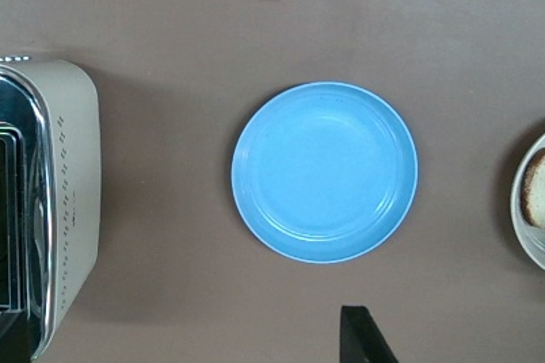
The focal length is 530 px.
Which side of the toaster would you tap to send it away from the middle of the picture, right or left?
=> Right
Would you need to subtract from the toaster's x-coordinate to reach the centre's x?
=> No
